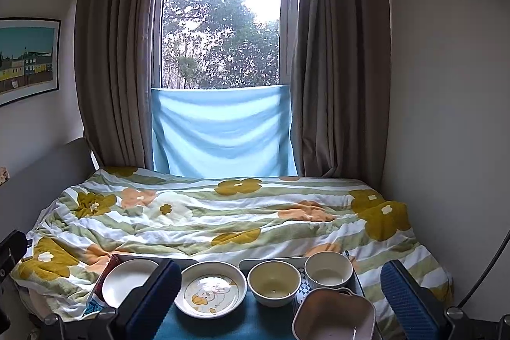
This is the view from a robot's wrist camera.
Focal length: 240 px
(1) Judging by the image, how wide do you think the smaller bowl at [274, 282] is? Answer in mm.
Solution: 113 mm.
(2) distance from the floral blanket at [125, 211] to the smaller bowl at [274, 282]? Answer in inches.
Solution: 37.6 in.
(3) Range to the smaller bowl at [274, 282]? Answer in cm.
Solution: 51.5 cm.
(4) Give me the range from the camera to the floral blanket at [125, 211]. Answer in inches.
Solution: 40.8 in.
